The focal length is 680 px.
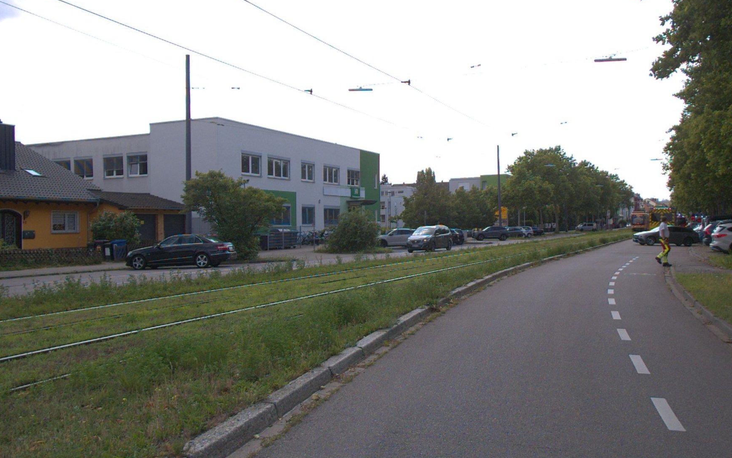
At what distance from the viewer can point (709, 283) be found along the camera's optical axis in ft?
47.7

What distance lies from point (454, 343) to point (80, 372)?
431cm

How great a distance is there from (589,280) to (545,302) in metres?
4.96

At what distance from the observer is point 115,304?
47.0 feet

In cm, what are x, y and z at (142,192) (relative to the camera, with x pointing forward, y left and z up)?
(5276, 1730, 273)

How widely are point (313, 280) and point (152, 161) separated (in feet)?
120

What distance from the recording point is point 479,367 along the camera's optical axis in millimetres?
7158

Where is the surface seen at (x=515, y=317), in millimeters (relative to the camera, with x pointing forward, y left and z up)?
(10948, -2413, -1367)

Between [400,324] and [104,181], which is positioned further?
[104,181]

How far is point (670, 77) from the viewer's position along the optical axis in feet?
59.2

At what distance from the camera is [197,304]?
1336cm

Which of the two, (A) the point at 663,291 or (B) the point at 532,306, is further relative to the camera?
(A) the point at 663,291

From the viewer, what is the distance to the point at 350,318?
32.3 ft

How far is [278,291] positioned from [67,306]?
469 cm

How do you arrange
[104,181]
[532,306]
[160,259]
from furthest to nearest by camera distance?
[104,181]
[160,259]
[532,306]

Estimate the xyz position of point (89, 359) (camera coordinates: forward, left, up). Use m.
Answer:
(8.08, 3.27, -1.47)

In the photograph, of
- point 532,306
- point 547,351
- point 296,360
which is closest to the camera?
point 296,360

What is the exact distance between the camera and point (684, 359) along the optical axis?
766 centimetres

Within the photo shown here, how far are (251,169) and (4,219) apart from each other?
1977 centimetres

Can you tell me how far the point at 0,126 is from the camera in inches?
1599

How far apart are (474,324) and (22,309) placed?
842cm

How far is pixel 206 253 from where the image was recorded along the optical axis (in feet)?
97.8

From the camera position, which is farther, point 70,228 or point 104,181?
point 104,181
